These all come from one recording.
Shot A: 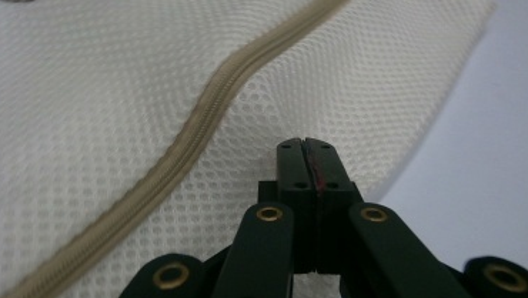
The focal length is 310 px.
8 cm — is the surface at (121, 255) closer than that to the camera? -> no
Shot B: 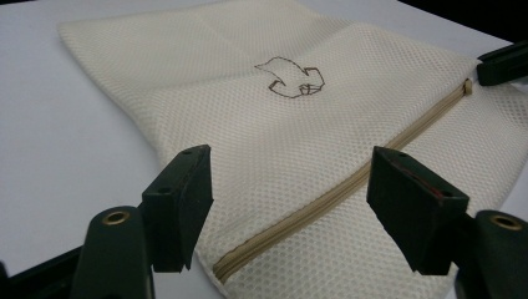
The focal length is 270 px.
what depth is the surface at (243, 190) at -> 17.2 cm
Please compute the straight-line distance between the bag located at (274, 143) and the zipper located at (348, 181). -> 5.9 cm
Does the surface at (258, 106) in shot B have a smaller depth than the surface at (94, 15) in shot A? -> no
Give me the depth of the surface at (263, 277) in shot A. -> 5.3 cm
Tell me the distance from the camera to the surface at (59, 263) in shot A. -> 9.2 cm
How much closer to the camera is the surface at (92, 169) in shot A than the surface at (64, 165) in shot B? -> 7.6 cm
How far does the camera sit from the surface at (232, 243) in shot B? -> 14.5 cm
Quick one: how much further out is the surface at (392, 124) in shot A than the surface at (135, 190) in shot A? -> 3.9 cm
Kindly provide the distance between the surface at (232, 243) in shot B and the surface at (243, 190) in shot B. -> 3.7 cm
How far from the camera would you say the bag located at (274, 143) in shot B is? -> 20.4 cm
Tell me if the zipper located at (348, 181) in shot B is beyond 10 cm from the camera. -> yes
